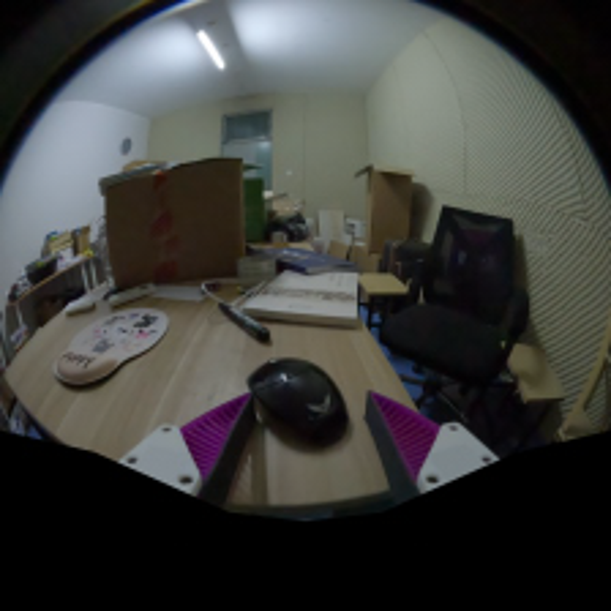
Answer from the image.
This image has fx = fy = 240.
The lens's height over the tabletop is 6.5 inches.
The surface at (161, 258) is 2.7 inches above the tabletop.
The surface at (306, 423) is 0.8 inches above the tabletop.
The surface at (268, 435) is 0.0 inches above the tabletop.
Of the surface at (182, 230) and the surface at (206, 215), the surface at (206, 215) is higher.
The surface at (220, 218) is 6.1 inches above the tabletop.
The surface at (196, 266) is 1.4 inches above the tabletop.
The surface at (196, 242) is 3.9 inches above the tabletop.
